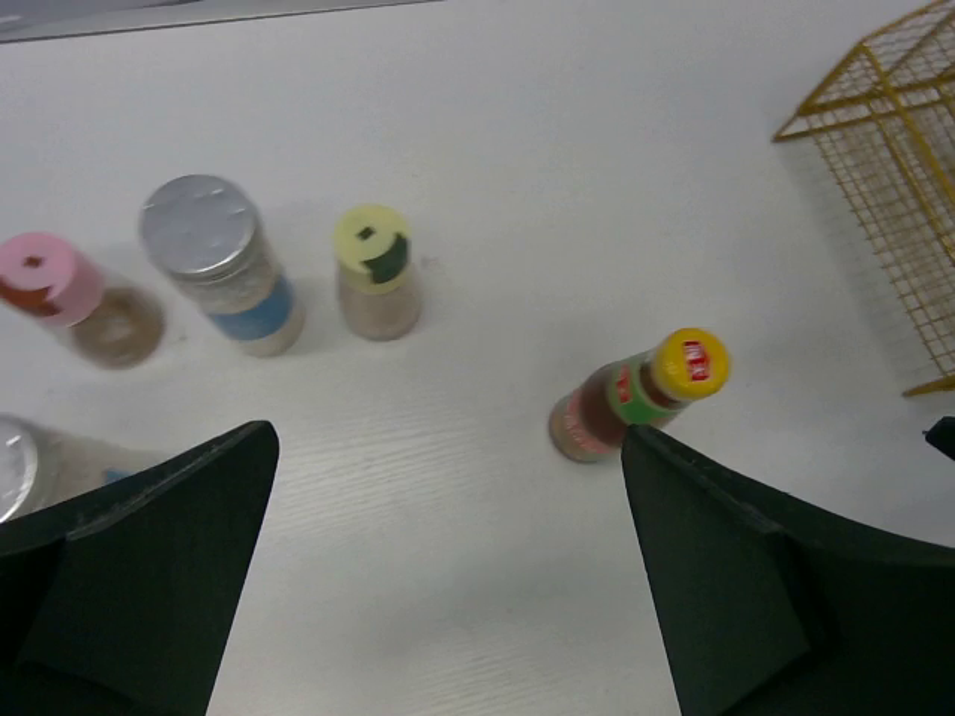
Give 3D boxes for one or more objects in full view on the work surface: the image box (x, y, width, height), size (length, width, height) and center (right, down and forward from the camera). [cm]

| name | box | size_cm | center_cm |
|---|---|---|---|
| jar with silver lid | [140, 175, 164, 182] | [6.1, 5.5, 14.7] | [-15.0, -4.6, 36.6] |
| bottle with yellow cap | [334, 204, 87, 136] | [5.5, 5.2, 10.4] | [-6.5, -5.0, 39.9] |

